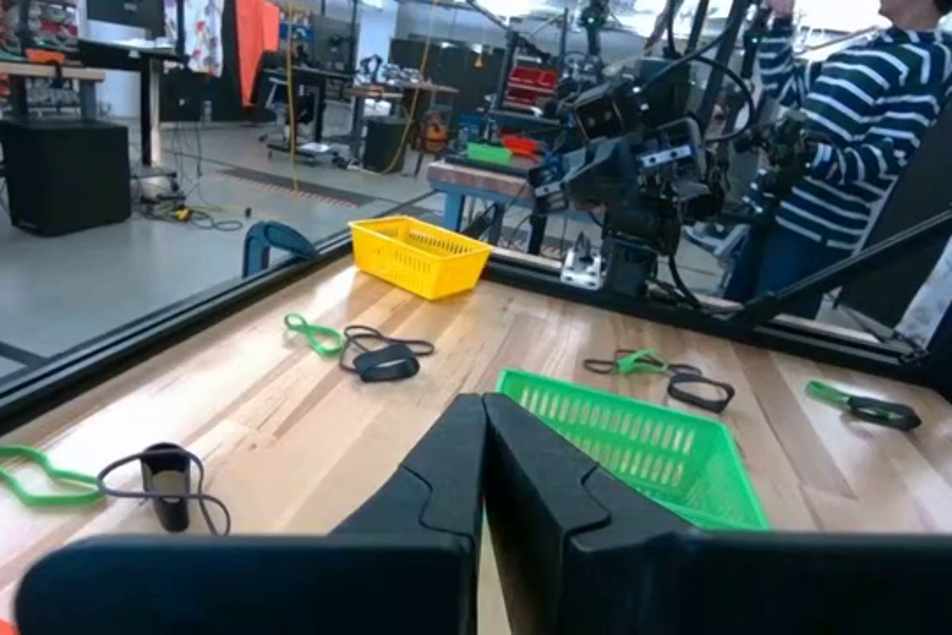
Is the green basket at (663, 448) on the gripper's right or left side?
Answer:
Right, that's it.
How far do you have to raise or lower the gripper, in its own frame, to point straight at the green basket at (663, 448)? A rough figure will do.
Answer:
Shift 16 centimetres down.
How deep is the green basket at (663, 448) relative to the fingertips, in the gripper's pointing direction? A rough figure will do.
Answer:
24 centimetres forward.
